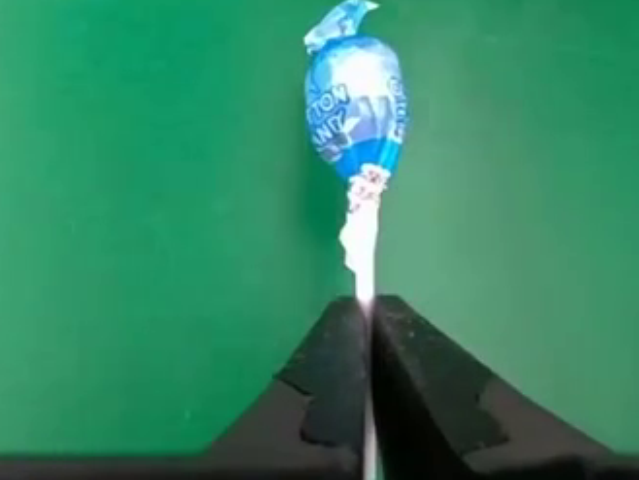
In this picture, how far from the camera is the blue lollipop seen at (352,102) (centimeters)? 10.6 cm
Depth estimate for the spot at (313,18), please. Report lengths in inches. 6.2 in
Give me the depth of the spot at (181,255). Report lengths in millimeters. 140 mm
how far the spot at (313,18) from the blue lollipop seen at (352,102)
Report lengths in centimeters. 6.0 cm
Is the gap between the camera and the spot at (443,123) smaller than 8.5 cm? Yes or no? no
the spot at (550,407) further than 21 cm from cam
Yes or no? no
